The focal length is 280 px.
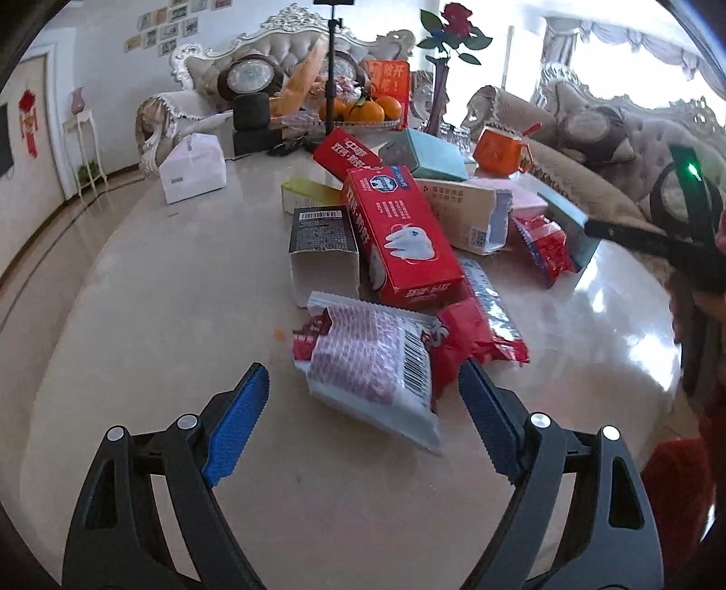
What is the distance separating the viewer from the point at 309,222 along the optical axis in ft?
0.589

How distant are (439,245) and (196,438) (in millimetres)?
157

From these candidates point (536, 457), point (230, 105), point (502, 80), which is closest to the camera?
point (536, 457)

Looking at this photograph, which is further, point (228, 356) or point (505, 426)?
point (228, 356)

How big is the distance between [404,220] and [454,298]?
0.059m

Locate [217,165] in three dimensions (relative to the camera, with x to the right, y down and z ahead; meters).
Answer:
(-0.196, -0.174, 0.310)

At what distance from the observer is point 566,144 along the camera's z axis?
102.4 centimetres

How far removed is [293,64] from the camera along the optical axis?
134.5 centimetres

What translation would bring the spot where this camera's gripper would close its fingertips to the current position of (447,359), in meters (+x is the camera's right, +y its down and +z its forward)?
(0.041, -0.003, -0.002)

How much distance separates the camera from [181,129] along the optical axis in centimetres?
103.9

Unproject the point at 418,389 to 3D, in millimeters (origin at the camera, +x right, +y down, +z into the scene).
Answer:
(22, 37, 104)

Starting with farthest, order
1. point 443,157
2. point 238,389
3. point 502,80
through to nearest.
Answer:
point 502,80, point 443,157, point 238,389

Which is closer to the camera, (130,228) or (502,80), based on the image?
(130,228)

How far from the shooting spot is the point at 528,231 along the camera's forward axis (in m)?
0.215

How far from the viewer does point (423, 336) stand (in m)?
0.132

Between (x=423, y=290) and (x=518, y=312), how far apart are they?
0.296ft

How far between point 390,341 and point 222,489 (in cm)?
10.5

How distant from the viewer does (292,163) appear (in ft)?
1.334

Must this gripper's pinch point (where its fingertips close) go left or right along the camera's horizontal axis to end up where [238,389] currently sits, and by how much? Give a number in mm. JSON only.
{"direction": "left", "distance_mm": 42}

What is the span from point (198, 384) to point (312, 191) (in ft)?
0.627

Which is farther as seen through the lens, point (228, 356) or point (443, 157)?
point (443, 157)

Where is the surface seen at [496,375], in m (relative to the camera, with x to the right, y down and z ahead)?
(0.080, 0.048, 0.148)

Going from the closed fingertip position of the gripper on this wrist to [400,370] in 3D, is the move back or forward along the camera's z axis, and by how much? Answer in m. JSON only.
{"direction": "back", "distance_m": 0.025}

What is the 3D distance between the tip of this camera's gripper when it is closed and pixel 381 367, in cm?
3.0

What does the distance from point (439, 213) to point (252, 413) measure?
6.94 inches

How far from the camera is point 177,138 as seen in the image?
1020mm

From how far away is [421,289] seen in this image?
0.505 feet
